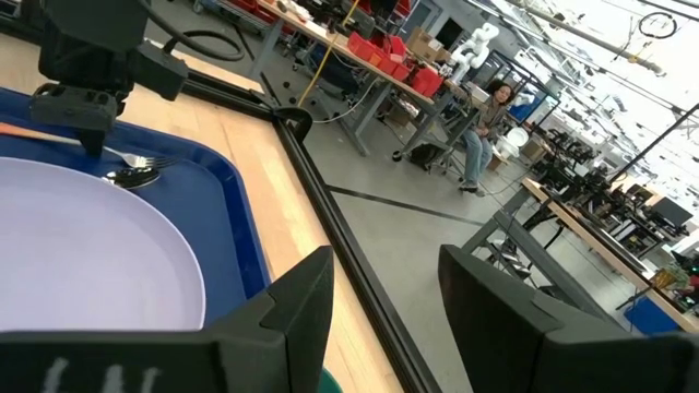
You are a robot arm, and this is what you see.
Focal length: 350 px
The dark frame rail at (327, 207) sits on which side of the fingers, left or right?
left

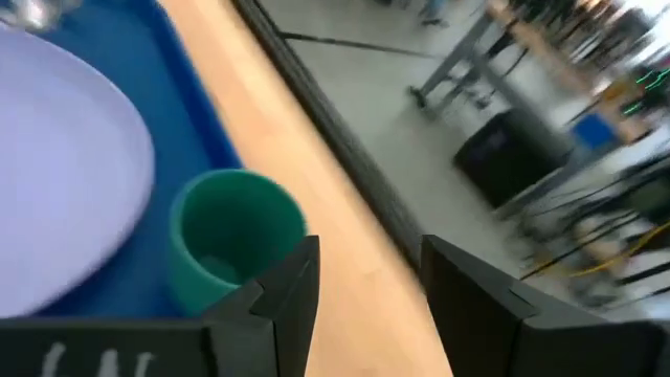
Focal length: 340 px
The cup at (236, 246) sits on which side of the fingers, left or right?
left

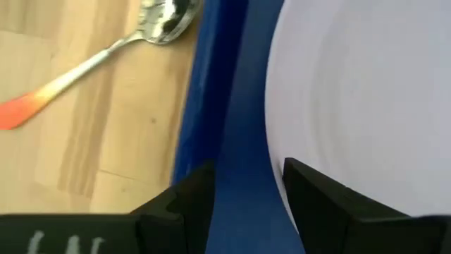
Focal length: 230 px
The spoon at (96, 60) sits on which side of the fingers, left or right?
left

